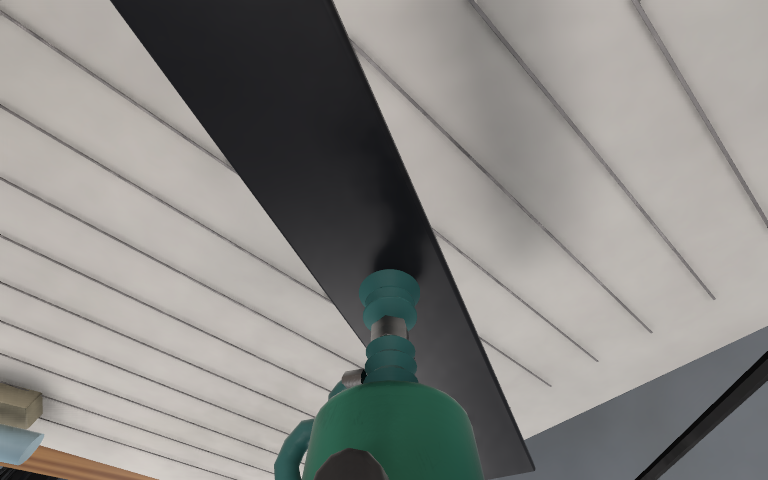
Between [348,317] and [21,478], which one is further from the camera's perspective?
[21,478]

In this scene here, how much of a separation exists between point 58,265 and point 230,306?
0.14 m

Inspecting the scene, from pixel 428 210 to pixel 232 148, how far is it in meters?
0.15

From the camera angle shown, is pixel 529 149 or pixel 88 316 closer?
pixel 529 149

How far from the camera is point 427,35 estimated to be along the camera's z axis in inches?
6.35

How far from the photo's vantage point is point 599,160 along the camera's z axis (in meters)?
0.19

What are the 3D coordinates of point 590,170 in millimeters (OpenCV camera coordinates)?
(139, -47, 199)

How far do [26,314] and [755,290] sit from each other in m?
0.64

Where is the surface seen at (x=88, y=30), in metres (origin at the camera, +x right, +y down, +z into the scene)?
(-0.160, -0.114, 0.161)

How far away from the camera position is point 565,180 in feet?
0.67

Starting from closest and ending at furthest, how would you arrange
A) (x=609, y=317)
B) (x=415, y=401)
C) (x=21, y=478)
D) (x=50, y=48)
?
(x=415, y=401) < (x=50, y=48) < (x=609, y=317) < (x=21, y=478)

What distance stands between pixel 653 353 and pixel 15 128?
1.774 ft

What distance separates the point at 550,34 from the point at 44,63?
0.930ft

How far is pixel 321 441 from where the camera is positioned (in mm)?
61

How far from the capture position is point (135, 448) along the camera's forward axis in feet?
1.28

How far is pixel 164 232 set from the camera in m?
0.23

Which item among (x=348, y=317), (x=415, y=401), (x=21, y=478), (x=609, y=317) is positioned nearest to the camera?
(x=415, y=401)

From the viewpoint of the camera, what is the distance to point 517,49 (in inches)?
6.48

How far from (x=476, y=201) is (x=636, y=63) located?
4.49 inches

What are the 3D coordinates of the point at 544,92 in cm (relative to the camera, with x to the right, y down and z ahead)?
(9.4, -8.6, 17.4)

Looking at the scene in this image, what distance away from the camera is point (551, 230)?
8.77 inches

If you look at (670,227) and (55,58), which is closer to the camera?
(55,58)

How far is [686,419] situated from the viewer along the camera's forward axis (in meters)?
0.66
